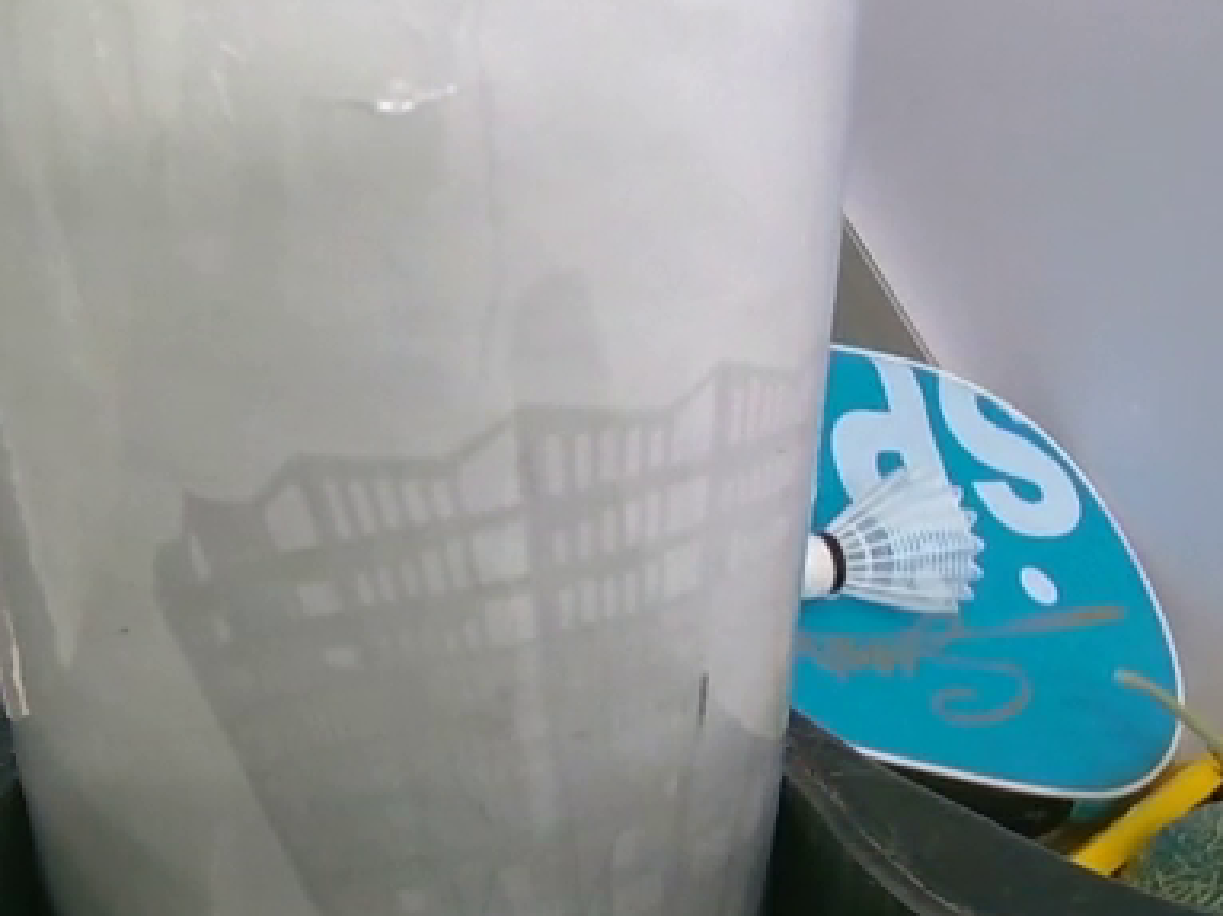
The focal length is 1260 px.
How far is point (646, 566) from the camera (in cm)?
7.6
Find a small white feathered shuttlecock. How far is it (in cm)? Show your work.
Pixel: (898, 550)
Endpoints: (829, 529), (981, 548)
Span in the image = sqrt((981 - 829)**2 + (548 - 529)**2) = 153 px
Physical span ~ 6.1 cm
Distance = focal length * physical span / span in the image = 1260 * 6.1 / 153 = 50.2 cm
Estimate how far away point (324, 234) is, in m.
0.063
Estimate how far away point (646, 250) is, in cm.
6.8
